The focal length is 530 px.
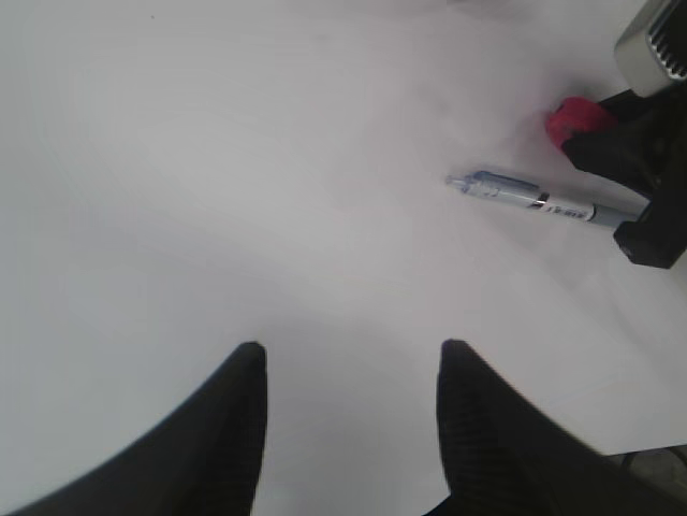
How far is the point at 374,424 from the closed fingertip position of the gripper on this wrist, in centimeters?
20.9

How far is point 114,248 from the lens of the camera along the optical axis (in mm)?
280

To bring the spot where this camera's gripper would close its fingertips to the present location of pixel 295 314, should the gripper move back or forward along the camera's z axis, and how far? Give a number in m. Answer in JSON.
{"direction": "forward", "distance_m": 0.181}

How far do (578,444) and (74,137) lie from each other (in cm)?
27.3

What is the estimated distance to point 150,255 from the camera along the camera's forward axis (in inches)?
11.17

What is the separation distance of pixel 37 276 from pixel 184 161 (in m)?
0.10

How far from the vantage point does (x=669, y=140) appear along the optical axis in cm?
23.9

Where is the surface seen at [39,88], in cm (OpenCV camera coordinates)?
(-15.4, -7.7, 26.9)

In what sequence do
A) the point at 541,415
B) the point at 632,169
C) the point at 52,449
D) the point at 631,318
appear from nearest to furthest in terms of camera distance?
1. the point at 541,415
2. the point at 632,169
3. the point at 52,449
4. the point at 631,318

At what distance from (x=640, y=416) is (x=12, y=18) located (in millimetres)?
433

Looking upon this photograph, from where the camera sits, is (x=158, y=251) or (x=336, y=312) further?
(x=336, y=312)

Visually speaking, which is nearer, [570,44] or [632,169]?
[632,169]

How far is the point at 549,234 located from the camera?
0.33 metres

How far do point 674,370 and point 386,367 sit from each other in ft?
0.65

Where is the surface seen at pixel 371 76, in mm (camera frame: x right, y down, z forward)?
(16, -94, 303)

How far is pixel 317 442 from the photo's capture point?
1.009 ft

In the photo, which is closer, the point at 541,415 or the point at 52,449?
the point at 541,415

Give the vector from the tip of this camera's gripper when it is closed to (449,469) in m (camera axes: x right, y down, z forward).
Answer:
(0.019, 0.015, -0.011)

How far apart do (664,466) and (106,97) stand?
446mm

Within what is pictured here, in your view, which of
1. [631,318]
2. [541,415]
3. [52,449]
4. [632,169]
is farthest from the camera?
[631,318]

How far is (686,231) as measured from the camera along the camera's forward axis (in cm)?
20.8

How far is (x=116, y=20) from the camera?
0.901 feet

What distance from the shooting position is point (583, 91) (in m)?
0.33

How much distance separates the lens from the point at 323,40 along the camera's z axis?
29.6cm

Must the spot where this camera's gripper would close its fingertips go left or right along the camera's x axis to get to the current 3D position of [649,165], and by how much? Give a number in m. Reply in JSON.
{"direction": "right", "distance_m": 0.138}

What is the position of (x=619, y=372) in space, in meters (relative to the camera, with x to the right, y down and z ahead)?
(0.179, 0.085, 0.346)

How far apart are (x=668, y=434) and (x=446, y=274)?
0.635ft
